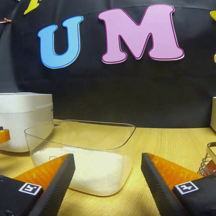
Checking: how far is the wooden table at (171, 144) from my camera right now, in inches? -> About 16.1 in
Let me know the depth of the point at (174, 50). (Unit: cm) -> About 45.6 cm
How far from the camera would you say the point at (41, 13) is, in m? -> About 0.593 m
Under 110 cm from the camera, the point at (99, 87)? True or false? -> True
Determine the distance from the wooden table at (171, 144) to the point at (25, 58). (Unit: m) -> About 0.946 m
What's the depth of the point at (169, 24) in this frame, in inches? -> About 16.6 in
